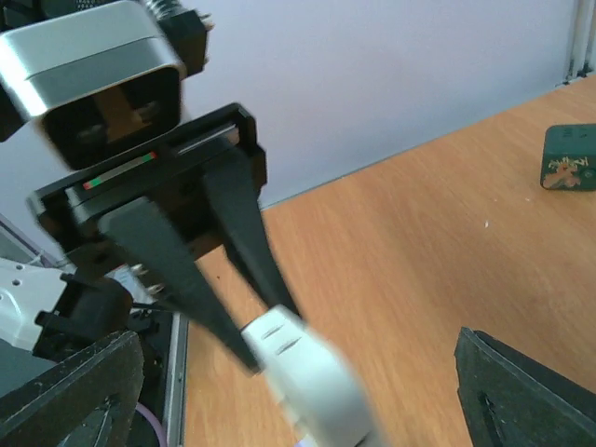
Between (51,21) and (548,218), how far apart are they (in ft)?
1.545

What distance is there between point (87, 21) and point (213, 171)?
68 mm

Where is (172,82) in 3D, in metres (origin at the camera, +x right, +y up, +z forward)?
(-0.036, 0.041, 0.107)

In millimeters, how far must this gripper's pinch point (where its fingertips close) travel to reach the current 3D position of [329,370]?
13

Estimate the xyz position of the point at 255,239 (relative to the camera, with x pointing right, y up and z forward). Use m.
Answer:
(-0.016, -0.008, 0.145)

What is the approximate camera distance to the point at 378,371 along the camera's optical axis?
351mm

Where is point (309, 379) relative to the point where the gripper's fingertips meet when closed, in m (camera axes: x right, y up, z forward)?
(0.003, -0.010, 0.005)

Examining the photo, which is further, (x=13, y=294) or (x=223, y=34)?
(x=223, y=34)

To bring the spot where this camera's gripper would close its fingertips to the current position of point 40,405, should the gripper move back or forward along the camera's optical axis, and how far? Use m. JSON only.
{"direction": "back", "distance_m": 0.036}

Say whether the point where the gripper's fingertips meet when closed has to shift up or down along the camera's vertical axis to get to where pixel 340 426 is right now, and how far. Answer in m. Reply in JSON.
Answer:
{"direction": "down", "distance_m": 0.021}

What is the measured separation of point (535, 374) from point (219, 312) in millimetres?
98

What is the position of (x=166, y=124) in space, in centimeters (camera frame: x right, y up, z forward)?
(-4.4, 3.3, 12.5)

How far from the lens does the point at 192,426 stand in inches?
14.81

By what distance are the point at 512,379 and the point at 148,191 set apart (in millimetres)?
131

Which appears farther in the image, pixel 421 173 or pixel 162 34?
pixel 421 173

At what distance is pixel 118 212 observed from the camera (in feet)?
0.446

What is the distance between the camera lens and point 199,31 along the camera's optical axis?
0.351 ft

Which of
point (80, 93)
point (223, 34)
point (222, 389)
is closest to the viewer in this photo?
point (80, 93)

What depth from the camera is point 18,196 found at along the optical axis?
572 mm

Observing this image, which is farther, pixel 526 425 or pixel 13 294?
pixel 13 294

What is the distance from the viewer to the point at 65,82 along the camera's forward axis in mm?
88

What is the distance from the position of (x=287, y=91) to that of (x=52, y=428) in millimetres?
558

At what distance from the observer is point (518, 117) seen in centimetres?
54.9

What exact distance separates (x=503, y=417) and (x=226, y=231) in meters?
0.107

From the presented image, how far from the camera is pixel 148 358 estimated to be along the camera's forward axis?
0.419 m

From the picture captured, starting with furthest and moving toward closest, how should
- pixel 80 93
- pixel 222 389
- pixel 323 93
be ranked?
pixel 323 93 → pixel 222 389 → pixel 80 93

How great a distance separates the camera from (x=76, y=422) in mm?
69
